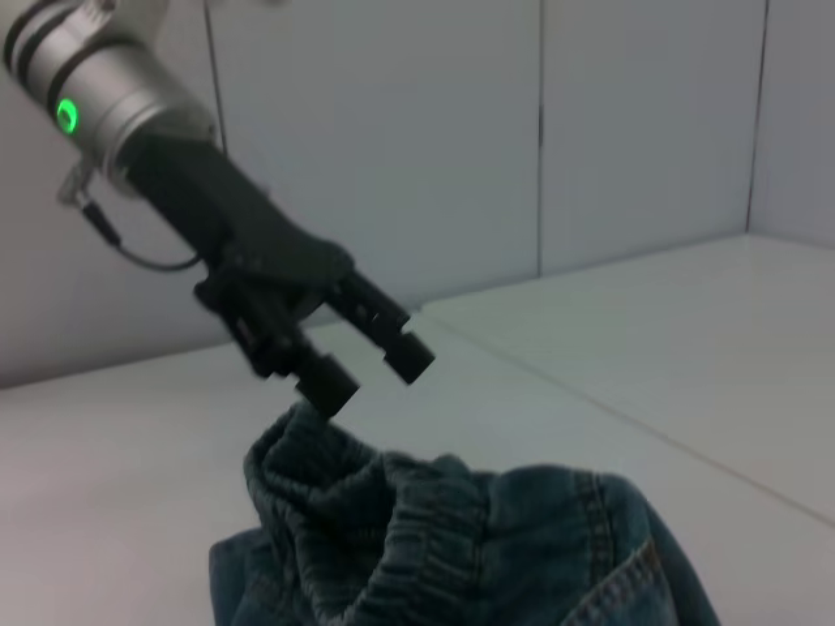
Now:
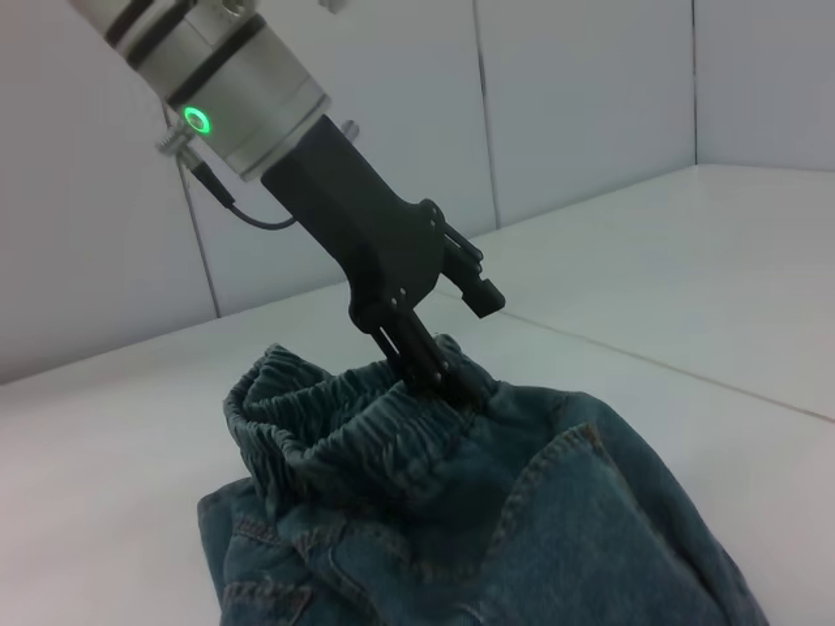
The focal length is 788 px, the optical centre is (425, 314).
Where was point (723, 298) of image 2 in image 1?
[764, 387]
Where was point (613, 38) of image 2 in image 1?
[678, 98]
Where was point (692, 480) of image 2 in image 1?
[718, 594]
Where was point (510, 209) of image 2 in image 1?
[554, 259]
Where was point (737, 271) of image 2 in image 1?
[781, 359]
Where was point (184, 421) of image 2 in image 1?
[205, 449]
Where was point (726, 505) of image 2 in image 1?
out of view
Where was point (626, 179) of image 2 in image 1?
[674, 239]
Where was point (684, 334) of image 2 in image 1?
[721, 423]
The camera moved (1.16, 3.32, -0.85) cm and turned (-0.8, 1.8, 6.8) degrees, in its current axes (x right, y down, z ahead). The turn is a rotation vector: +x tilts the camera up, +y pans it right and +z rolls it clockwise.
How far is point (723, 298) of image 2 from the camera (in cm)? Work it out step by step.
Match in image 1: (764, 387)
Lens distortion: small
Without the rotation = (764, 387) rotated by (0.8, -1.8, -6.8) degrees = (740, 336)
Parallax in y = 336 - 298 = 38 px
Pixels from centre = 336 - 314 = 22 px
Depth = (focal length · move down - pixels from centre · move ahead) / parallax = (788 · 3.32 - 22 · (-0.85)) / 38 = (2616.16 - (-18.7)) / 38 = 2634.86 / 38 = 69.3 cm
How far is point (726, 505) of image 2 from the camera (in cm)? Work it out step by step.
Match in image 1: out of view, so can't triangulate
Estimated depth ≈ 43.0 cm
